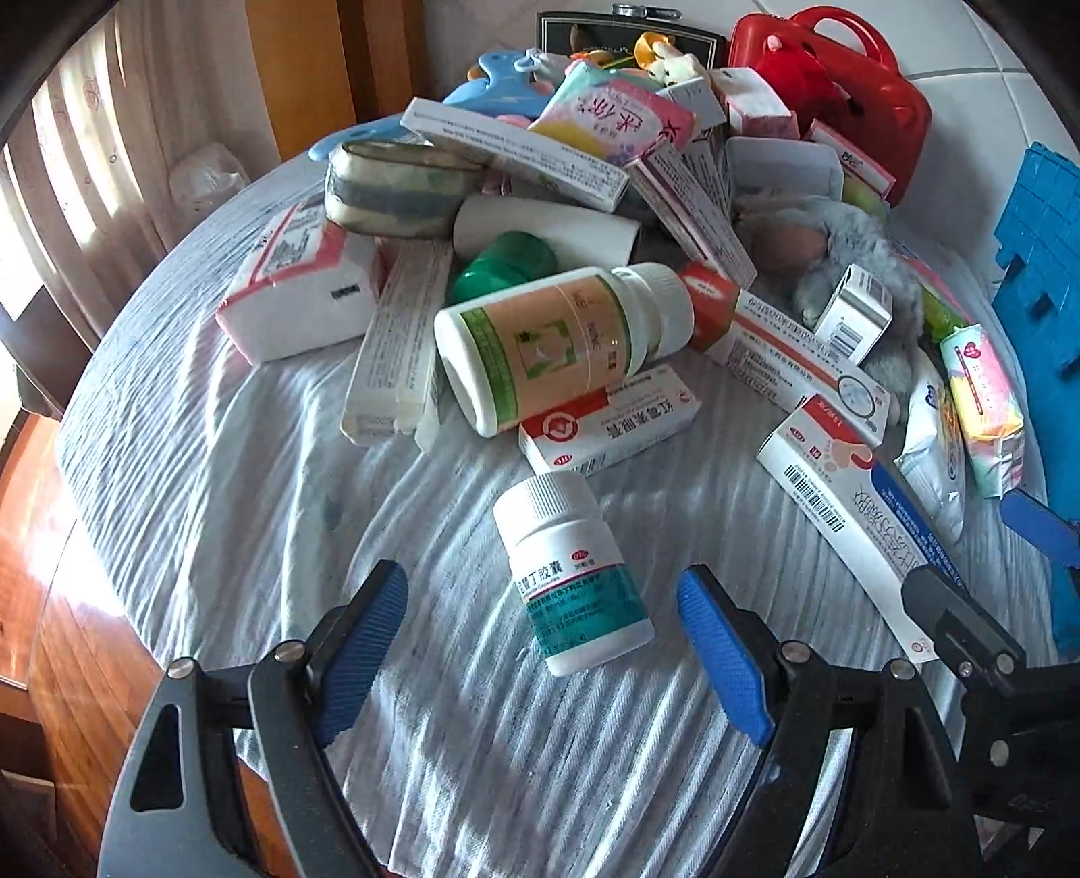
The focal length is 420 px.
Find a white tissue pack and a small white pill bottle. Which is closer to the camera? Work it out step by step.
White tissue pack: pixel (298, 298), depth ~ 16.9 cm
Small white pill bottle: pixel (574, 581), depth ~ 11.2 cm
Comparison: 11.2 < 16.9
Closer to the camera: small white pill bottle
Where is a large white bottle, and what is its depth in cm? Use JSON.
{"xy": [561, 345], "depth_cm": 14.2}
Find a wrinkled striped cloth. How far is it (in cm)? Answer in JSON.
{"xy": [203, 473], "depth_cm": 15.7}
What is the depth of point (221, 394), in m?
0.18
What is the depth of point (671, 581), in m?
0.14
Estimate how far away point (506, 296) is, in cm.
14.4
